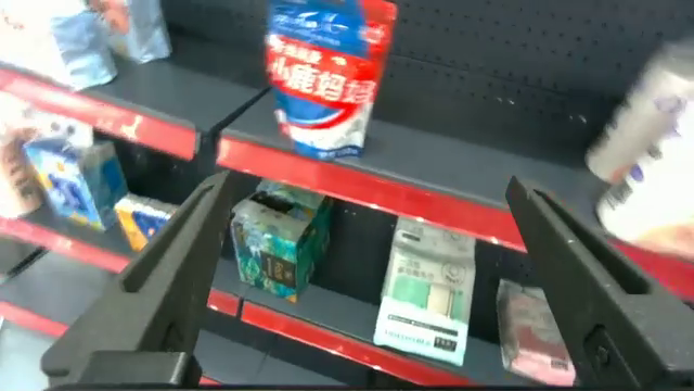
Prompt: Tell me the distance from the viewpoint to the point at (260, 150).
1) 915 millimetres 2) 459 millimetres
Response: 2)

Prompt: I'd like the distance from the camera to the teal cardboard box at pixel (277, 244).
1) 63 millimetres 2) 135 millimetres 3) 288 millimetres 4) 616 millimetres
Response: 4)

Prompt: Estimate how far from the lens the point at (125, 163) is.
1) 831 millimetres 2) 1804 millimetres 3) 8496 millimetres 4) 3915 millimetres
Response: 1)

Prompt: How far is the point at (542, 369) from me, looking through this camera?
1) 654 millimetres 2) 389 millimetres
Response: 1)

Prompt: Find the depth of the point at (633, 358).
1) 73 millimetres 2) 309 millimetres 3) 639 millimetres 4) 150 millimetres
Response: 1)

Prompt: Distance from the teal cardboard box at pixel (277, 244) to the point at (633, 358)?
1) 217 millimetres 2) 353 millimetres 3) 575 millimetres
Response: 3)

